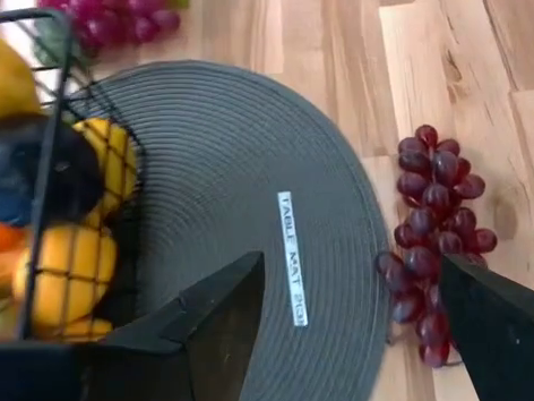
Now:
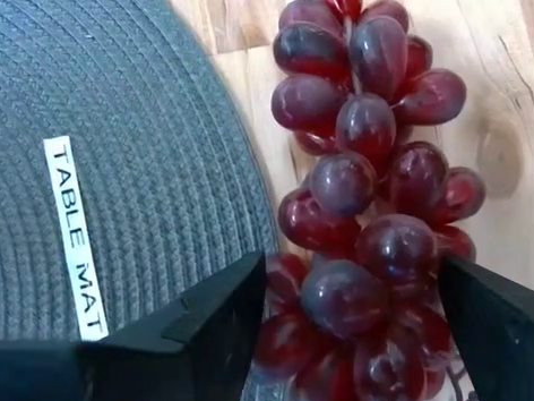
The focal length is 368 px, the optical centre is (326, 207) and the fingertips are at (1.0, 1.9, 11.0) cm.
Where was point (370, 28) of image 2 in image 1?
[441, 156]
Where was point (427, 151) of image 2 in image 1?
[467, 211]
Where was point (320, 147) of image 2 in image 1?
[415, 204]
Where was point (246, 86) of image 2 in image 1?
[376, 174]
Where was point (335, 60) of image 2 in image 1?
[425, 167]
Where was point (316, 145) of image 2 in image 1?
[413, 202]
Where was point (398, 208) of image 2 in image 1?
[450, 232]
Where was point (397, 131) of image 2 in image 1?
[452, 201]
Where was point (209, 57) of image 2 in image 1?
[359, 159]
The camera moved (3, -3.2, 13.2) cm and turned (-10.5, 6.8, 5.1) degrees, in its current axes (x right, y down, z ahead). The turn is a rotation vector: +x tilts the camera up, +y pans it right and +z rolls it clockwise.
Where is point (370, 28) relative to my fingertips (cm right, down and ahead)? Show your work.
Same point in image 1: (441, 156)
Lens distortion: small
Corrected for the turn = (441, 156) rotated by (10.5, -6.8, -5.1) degrees = (391, 79)
Disparity in y = 79 - 28 = 51 px
Pixels from centre = 79 - 207 = -128 px
Depth = (focal length * move down - pixels from centre * move ahead) / disparity = (368 * (-3.2) - (-128) * 13.2) / 51 = (-1177.6 - (-1689.6)) / 51 = 512 / 51 = 10.0 cm
Right of the camera = (x - centre x) * depth / focal length = (370 - 326) * 10.0 / 368 = 1.2 cm
Down from the camera = (y - centre y) * depth / focal length = (28 - 207) * 10.0 / 368 = -4.9 cm
From the fingertips = (right, down, depth) - fingertips = (1.2, -4.9, 10.0) - (1.0, 1.9, 11.0) = (0.2, -6.8, -1.0) cm
Between the fingers? no
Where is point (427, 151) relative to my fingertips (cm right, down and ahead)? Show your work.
Same point in image 1: (467, 211)
Lens distortion: small, but the point shifts too little to triangulate reliably
Depth ~ 10.0 cm
Right of the camera = (x - centre x) * depth / focal length = (427 - 326) * 10.0 / 368 = 2.7 cm
Down from the camera = (y - centre y) * depth / focal length = (151 - 207) * 10.0 / 368 = -1.5 cm
From the fingertips = (right, down, depth) - fingertips = (2.7, -1.5, 10.0) - (1.0, 1.9, 11.0) = (1.7, -3.4, -1.0) cm
Between the fingers? no
